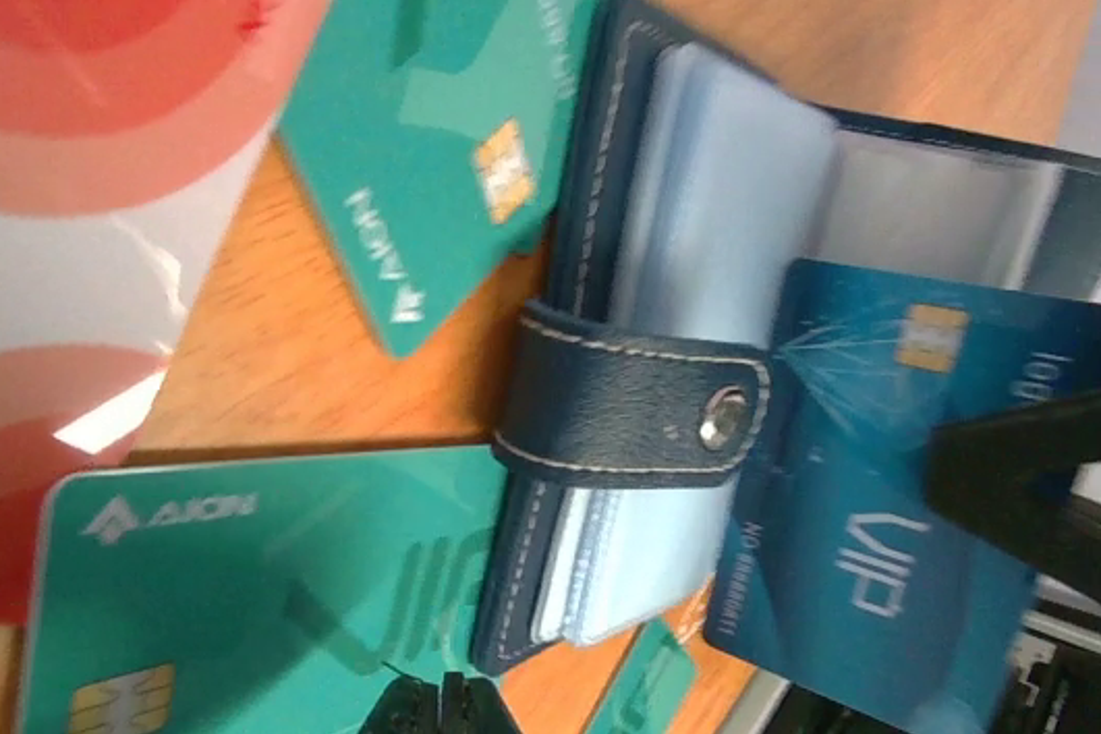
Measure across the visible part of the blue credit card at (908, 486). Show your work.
Physical span: about 8.2 cm
Edges: (856, 708), (956, 284)
Apparent span = sqrt((956 - 856)^2 + (708 - 284)^2) = 436 px
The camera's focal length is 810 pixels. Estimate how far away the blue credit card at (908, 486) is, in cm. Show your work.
Distance from the camera = focal length * physical span / apparent span = 810 * 8.2 / 436 = 15.2 cm
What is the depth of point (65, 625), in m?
0.074
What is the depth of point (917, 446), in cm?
14.3
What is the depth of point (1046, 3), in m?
0.289
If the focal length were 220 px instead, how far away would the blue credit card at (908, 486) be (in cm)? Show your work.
Distance from the camera = focal length * physical span / apparent span = 220 * 8.2 / 436 = 4.1 cm
